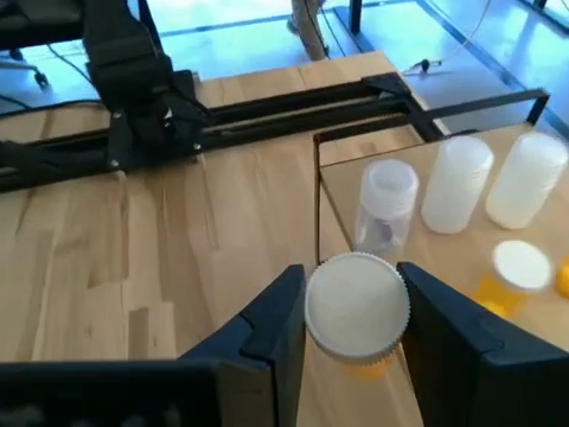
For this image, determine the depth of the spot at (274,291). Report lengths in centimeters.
8.7 centimeters from the camera.
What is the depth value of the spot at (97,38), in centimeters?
Maybe 41.7 centimeters.
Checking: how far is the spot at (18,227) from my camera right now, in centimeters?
48.4 centimeters from the camera.
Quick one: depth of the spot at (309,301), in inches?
Approximately 3.6 inches.
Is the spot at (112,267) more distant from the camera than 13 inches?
Yes.
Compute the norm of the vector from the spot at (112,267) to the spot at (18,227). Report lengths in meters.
About 0.144 meters, straight-line.
